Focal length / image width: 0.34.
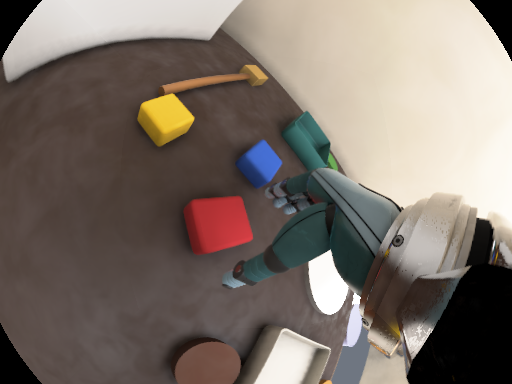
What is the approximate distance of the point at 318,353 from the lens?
188 millimetres

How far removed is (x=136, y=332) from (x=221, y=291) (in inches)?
3.83

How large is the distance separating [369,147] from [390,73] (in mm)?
292

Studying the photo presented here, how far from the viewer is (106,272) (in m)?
0.094

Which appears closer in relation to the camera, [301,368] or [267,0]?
[301,368]

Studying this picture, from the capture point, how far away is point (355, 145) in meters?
0.562

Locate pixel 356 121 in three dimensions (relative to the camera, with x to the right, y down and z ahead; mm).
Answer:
(358, -251, 510)

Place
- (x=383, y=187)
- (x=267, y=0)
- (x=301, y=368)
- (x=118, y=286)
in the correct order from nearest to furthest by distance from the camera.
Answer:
(x=118, y=286)
(x=301, y=368)
(x=267, y=0)
(x=383, y=187)

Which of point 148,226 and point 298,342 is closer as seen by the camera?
point 148,226

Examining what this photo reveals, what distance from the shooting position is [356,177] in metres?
0.632

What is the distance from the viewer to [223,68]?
0.324 meters

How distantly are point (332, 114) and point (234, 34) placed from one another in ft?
1.631

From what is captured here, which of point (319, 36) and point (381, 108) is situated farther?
point (381, 108)

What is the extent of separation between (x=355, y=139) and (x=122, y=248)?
2.282ft

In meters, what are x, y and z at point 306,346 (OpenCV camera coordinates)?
(0.080, 0.243, 0.188)

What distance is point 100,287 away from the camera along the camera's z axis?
8.4 centimetres

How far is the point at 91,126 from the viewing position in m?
0.115

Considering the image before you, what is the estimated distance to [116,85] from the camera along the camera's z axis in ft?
0.474

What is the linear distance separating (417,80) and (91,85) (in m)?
0.804

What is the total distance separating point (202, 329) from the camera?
0.126 meters

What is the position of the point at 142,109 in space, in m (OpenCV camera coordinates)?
(-0.119, -0.087, 0.140)

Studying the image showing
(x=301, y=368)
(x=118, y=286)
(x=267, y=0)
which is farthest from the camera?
(x=267, y=0)

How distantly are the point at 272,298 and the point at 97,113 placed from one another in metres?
0.310
